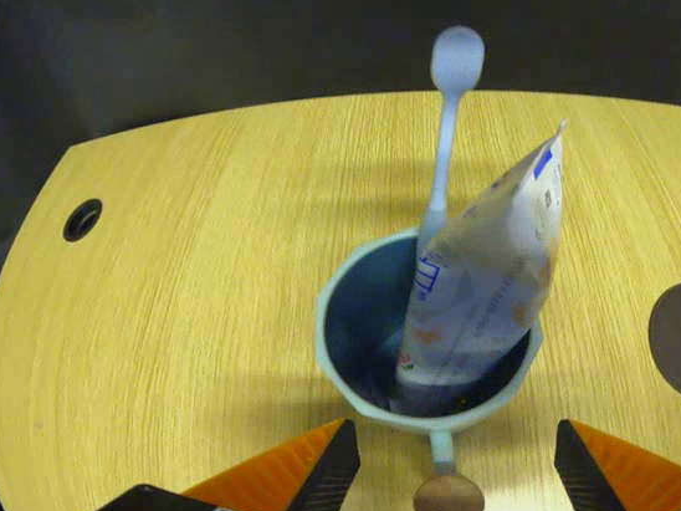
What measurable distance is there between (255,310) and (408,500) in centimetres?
18.3

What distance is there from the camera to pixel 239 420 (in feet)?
0.820

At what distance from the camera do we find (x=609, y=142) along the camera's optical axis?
0.310 metres

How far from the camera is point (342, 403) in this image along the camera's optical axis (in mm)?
243

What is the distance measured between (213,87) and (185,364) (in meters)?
0.326

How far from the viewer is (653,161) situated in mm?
288

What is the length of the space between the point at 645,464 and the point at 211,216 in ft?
1.196

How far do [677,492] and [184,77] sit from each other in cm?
51.5

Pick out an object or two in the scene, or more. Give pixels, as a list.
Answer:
- cup [351,322]

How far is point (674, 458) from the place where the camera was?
161mm

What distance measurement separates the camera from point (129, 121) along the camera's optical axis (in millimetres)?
460

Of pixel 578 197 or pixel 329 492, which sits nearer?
pixel 329 492

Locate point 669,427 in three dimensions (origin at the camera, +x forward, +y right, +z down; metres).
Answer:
(0.174, 0.208, 0.136)

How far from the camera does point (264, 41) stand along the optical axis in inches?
13.11

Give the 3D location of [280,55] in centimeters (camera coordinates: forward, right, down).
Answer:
(35.0, -7.3, -22.2)

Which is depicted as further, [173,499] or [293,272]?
[293,272]

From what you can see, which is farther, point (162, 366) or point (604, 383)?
point (162, 366)

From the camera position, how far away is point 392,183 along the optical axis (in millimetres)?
332
